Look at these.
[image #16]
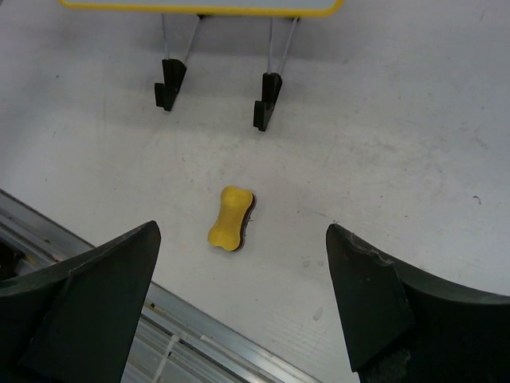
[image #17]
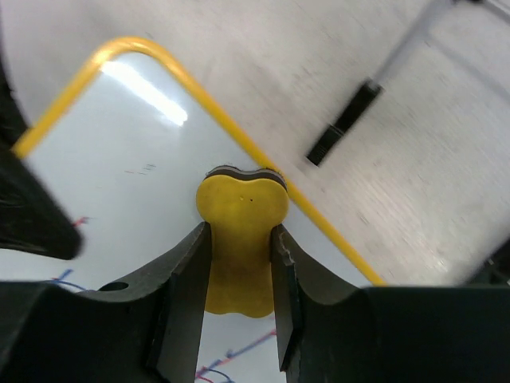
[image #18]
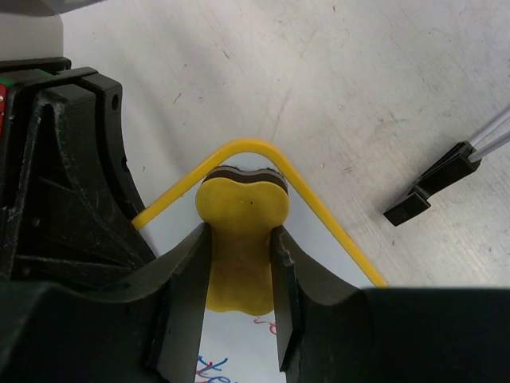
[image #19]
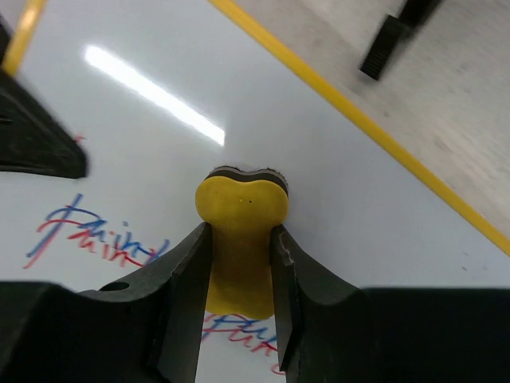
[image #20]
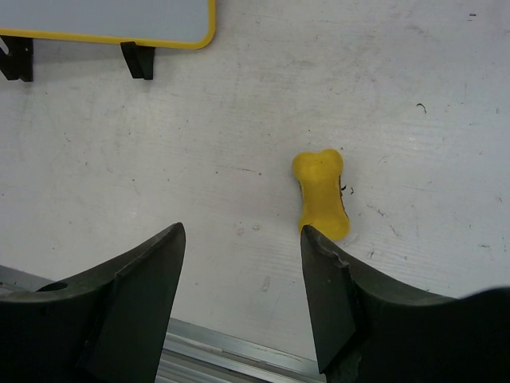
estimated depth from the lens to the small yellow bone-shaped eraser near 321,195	25.0 centimetres
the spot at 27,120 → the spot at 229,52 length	23.9 centimetres
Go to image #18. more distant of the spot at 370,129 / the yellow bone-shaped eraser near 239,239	The spot at 370,129
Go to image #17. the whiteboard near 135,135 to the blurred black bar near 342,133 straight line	14.9 centimetres
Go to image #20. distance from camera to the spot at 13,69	31.1 centimetres
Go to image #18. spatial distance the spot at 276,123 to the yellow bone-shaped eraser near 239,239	14.7 centimetres
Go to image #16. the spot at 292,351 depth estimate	32.3 centimetres
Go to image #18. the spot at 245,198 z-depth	13.2 centimetres
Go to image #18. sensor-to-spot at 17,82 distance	10.2 centimetres
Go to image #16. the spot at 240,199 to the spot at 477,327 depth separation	31.0 centimetres
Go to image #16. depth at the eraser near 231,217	35.8 centimetres
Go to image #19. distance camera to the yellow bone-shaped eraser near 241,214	13.4 centimetres
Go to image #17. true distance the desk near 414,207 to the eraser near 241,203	16.1 centimetres
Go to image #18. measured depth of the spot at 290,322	6.5 centimetres
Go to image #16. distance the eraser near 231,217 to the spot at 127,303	24.5 centimetres
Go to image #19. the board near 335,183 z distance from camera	15.4 centimetres
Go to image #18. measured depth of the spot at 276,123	26.1 centimetres
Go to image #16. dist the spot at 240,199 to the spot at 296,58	19.9 centimetres
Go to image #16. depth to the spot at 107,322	9.9 centimetres
